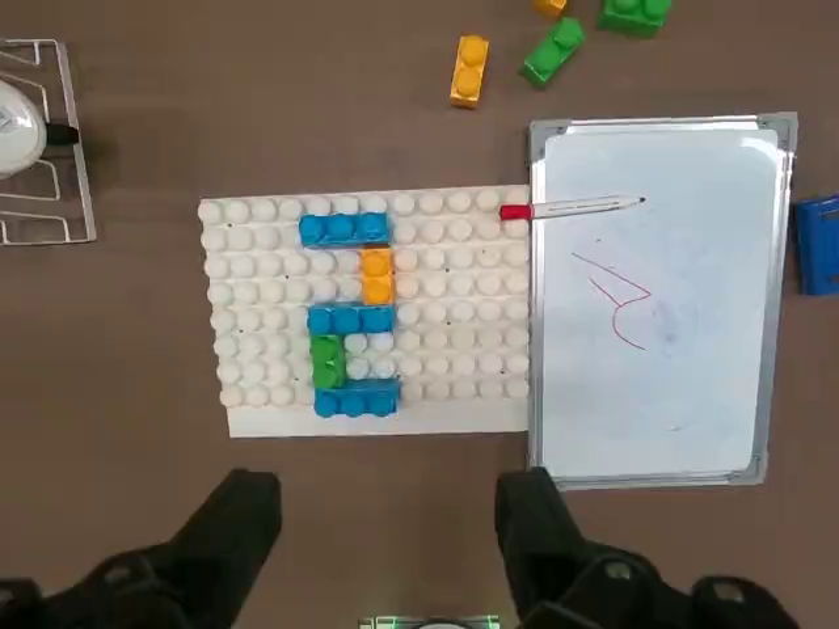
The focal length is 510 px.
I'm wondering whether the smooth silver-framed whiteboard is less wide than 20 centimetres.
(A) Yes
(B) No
B
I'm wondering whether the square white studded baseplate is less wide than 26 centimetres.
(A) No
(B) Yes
A
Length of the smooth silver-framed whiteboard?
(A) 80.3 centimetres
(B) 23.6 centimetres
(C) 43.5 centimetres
C
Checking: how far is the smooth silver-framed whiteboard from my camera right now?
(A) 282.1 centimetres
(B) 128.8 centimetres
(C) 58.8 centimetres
C
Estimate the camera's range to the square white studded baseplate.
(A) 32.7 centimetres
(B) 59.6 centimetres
B
